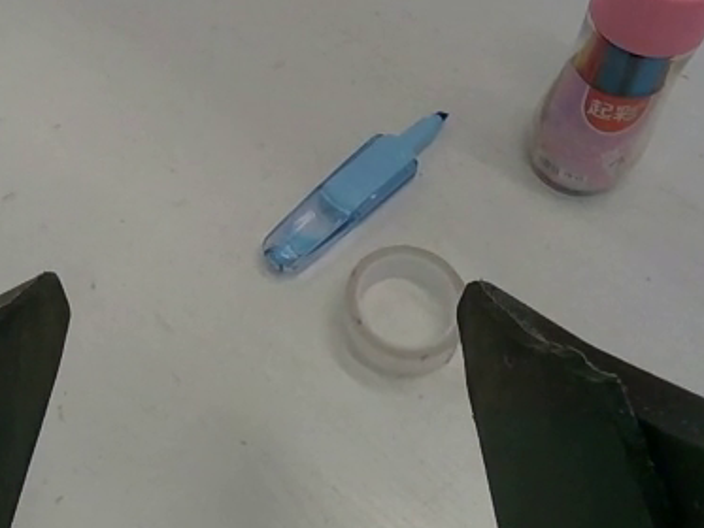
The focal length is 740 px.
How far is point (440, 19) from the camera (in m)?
0.404
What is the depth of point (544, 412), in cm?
10.2
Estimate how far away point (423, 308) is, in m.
0.314
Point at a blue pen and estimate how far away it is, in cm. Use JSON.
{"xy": [368, 178], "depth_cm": 33.4}
